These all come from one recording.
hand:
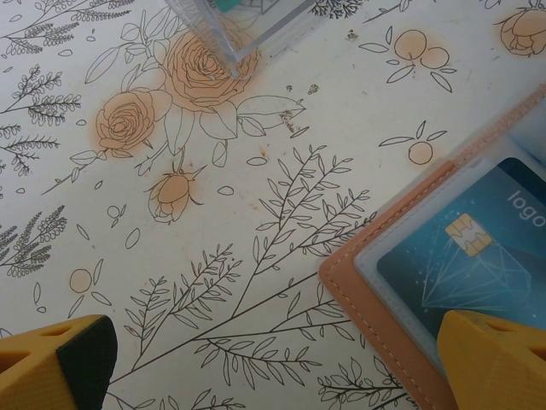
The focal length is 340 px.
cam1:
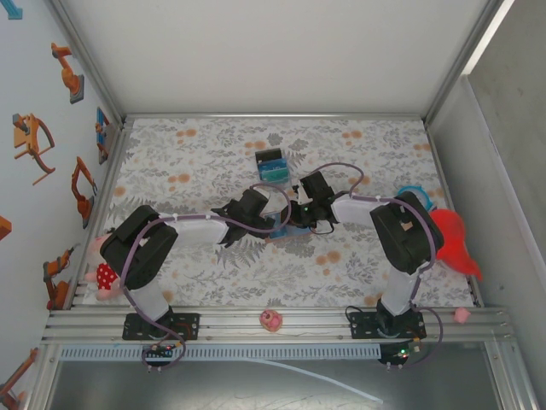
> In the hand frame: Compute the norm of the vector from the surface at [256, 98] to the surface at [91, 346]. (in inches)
4
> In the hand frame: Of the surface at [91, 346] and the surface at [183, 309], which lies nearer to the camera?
surface at [91, 346]
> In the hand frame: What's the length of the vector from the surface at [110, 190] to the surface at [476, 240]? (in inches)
5
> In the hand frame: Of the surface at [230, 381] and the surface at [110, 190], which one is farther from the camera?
surface at [110, 190]
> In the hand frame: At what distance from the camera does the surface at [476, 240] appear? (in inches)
4
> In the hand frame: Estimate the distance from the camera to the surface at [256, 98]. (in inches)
5
